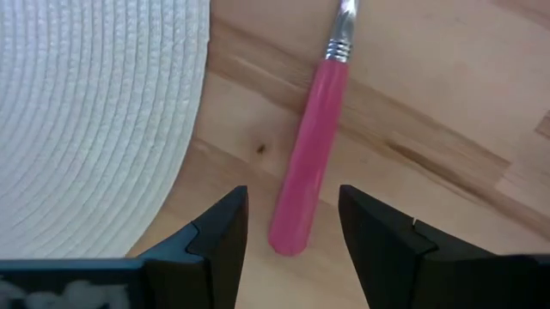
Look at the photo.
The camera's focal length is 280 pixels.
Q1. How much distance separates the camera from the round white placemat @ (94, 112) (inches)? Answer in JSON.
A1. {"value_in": 5.3}

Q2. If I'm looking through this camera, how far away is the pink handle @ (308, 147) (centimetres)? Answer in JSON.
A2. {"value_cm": 12.8}

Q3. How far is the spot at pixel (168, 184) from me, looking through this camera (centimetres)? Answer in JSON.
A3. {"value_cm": 13.9}

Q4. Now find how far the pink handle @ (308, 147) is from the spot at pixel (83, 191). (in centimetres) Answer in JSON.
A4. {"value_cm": 11.8}

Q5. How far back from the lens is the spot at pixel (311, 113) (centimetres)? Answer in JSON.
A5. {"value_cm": 12.5}

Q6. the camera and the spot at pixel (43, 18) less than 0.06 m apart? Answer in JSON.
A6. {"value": false}

